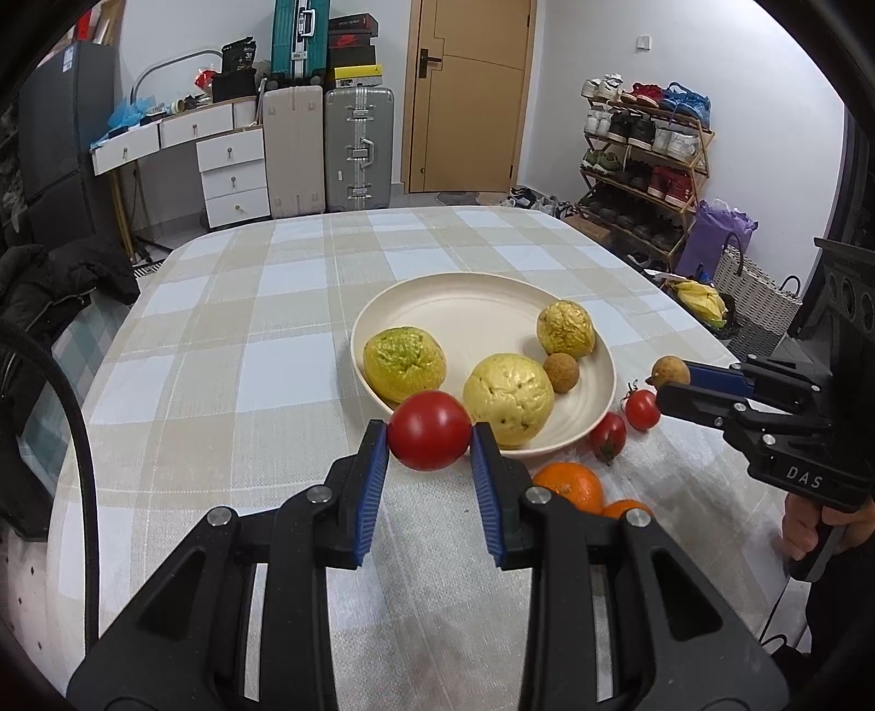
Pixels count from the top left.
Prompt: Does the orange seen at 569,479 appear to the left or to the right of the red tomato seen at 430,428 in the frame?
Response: right

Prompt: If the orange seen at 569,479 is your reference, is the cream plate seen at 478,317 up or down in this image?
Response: up

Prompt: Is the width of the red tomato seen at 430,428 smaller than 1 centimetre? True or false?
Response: false

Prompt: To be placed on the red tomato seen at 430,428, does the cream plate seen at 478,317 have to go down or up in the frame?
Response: down

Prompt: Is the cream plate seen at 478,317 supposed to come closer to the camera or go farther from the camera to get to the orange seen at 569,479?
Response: closer

